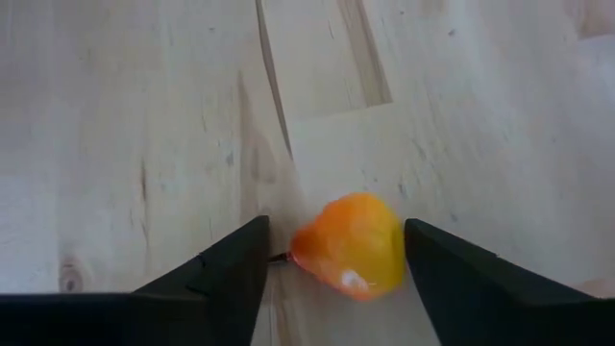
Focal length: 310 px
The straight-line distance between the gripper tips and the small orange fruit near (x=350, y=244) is 2.4 cm.
